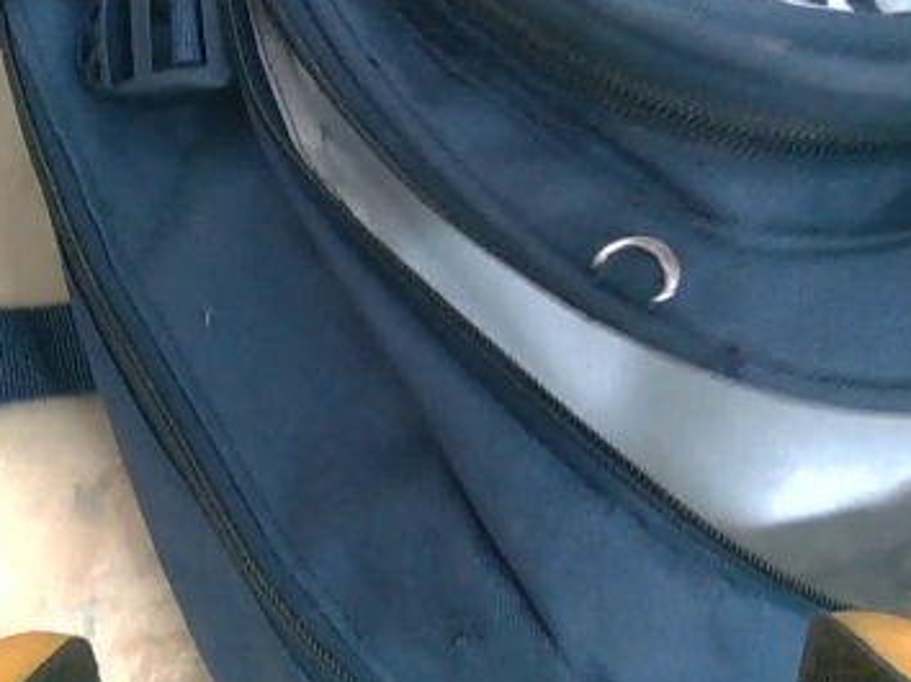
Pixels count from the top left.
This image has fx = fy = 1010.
If I add a logo on one half, which half makes it overlap the dark plastic buckle, right or left? left
Which side edge of the image is the dark plastic buckle not close to, left or right? right
